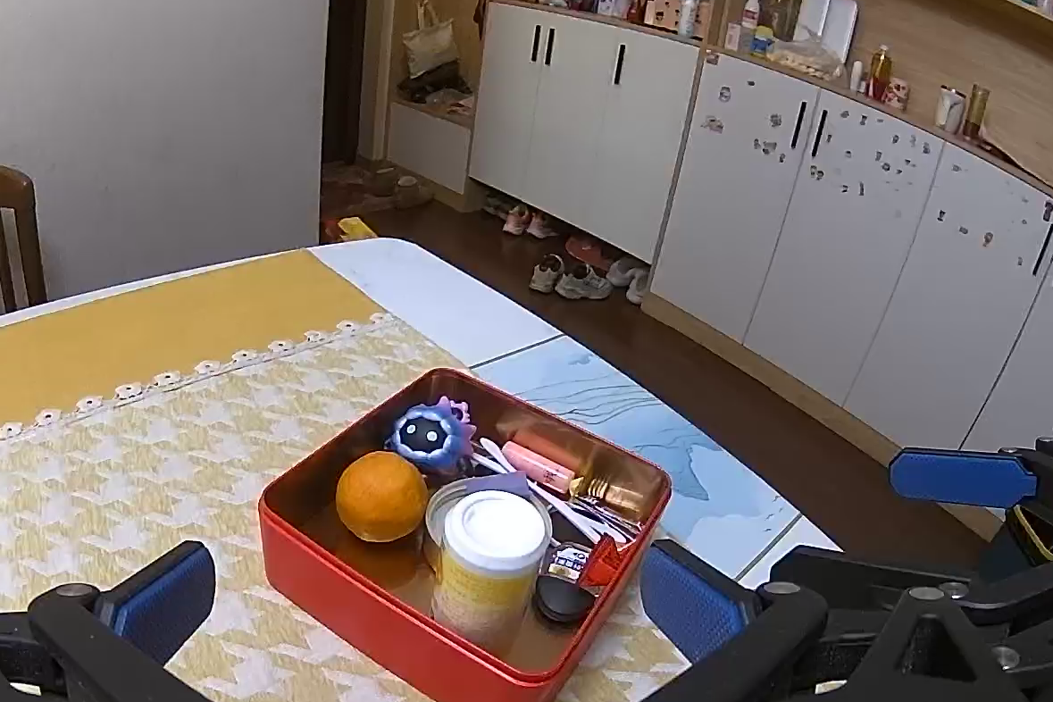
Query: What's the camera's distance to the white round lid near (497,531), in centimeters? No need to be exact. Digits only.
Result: 28
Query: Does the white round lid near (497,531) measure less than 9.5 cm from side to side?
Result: yes
